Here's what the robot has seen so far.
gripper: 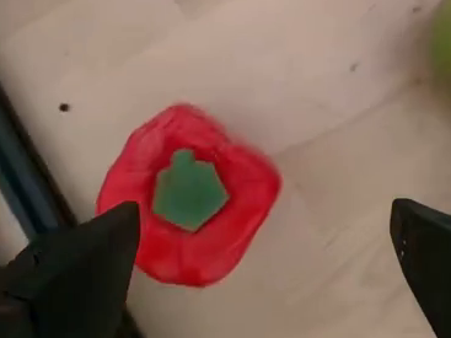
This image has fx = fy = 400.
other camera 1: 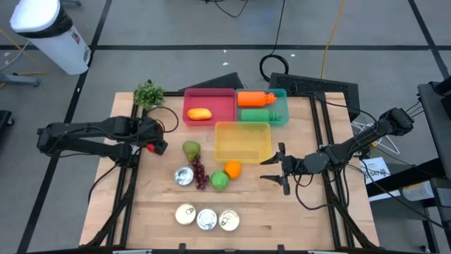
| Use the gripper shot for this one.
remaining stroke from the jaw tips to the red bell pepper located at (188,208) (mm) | 36 |
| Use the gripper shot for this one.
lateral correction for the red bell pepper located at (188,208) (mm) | left: 25 |
